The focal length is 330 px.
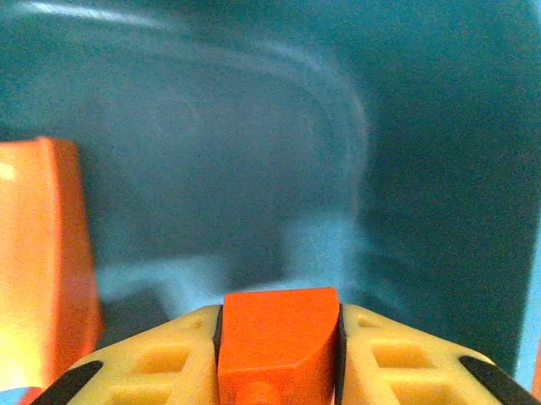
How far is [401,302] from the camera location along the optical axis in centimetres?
10.5

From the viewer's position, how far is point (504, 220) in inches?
2.98

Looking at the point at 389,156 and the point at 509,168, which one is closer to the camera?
the point at 509,168

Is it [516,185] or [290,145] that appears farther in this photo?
[290,145]

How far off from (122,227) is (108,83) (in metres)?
0.045

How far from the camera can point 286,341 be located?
71 millimetres

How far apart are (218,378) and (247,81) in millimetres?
87

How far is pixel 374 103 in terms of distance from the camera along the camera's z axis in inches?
4.38

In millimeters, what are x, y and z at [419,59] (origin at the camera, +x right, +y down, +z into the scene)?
(40, -39, 88)

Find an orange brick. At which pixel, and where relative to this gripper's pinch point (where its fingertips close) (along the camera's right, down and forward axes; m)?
(278,349), offset (-0.001, -0.004, -0.025)

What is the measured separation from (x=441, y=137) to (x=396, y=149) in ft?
0.061

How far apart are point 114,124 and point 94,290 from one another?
54 mm

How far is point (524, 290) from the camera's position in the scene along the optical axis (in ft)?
0.232

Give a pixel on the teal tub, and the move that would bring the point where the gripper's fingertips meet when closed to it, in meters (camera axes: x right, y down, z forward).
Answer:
(254, 126), offset (-0.008, -0.060, 0.017)

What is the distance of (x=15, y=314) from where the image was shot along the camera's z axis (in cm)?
9.0

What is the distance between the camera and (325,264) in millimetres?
123

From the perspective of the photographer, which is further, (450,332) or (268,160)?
(268,160)

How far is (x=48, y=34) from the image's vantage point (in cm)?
9.3

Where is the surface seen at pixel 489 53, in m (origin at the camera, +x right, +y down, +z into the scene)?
(0.049, -0.034, 0.073)
